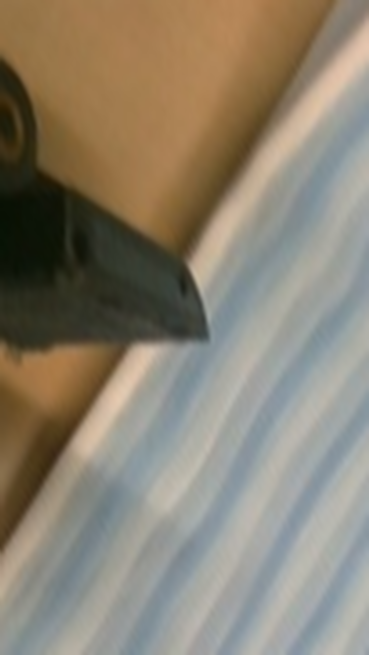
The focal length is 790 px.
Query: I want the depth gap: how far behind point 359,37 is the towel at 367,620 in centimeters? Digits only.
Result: 2.6
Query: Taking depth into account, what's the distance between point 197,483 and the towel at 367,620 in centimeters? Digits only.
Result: 6.0
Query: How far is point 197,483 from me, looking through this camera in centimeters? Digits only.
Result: 15.3
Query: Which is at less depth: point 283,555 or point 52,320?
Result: point 52,320
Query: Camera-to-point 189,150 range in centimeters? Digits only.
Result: 14.6
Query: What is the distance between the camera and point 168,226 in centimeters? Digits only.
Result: 14.5
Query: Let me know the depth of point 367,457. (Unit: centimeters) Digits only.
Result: 17.1
